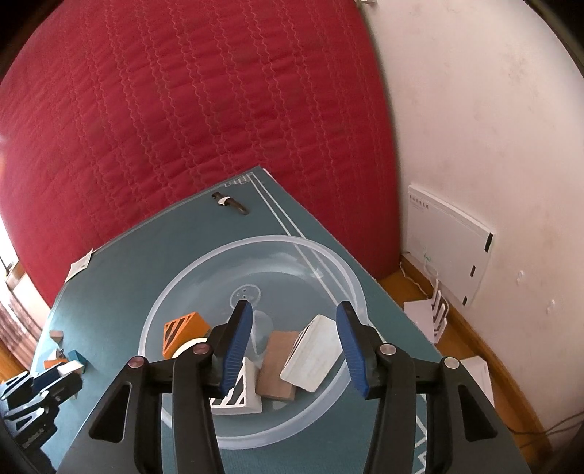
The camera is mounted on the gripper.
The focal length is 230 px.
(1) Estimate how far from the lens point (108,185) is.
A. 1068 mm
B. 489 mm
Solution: B. 489 mm
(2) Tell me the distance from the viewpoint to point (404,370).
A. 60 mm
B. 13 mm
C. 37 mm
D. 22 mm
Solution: A. 60 mm
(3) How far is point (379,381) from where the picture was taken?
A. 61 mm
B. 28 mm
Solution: A. 61 mm
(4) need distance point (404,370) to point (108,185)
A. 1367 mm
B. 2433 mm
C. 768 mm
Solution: C. 768 mm
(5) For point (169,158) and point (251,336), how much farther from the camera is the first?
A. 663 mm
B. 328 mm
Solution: B. 328 mm
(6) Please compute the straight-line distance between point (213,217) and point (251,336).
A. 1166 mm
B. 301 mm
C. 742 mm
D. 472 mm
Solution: B. 301 mm
